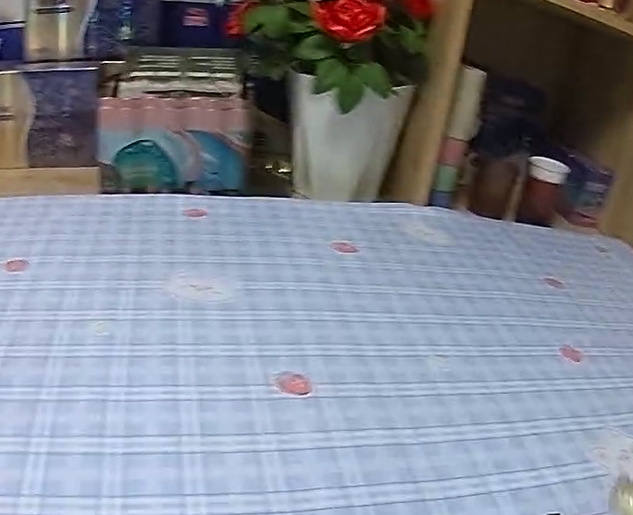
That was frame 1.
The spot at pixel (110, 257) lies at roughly 55 centimeters from the camera.
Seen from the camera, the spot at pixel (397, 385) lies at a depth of 45 centimeters.
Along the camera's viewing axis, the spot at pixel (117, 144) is 70 centimeters out.
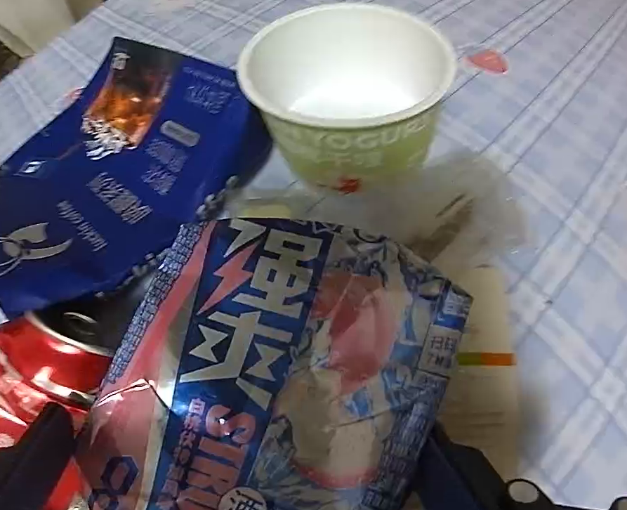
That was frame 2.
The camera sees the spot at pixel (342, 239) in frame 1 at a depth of 67 centimeters.
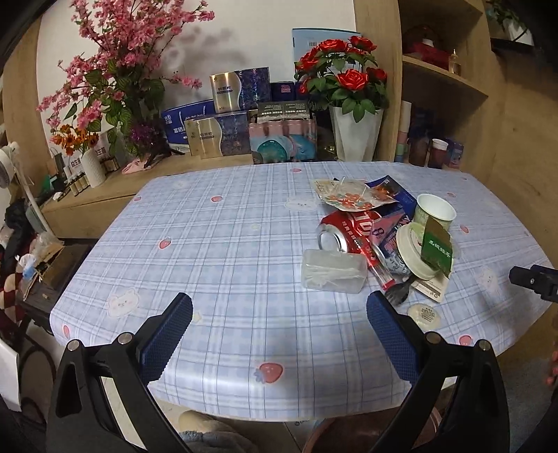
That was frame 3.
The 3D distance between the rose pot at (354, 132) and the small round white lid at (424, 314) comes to 54 centimeters.
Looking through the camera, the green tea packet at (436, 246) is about 24 centimeters away.
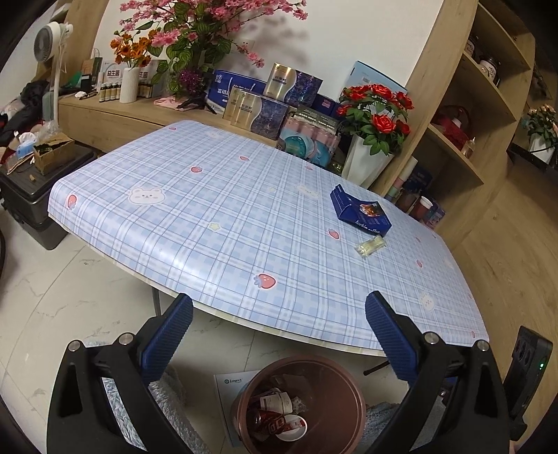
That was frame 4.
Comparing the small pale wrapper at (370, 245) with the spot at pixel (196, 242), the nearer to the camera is the spot at pixel (196, 242).
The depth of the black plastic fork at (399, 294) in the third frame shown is 23 centimeters.
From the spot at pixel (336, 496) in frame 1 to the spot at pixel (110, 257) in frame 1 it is 35 centimeters.
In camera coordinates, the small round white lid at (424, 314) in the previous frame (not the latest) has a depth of 21 centimeters.
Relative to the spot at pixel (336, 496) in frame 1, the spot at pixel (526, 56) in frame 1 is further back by 73 centimeters.
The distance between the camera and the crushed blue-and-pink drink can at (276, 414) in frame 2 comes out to 9 centimeters.
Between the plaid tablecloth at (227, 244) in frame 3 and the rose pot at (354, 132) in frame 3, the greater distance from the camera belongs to the rose pot.
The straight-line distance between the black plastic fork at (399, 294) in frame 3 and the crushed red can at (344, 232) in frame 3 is 11 centimeters.
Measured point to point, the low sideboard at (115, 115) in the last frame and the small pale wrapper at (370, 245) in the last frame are 114 centimeters apart.
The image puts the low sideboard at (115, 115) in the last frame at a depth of 67 centimeters.
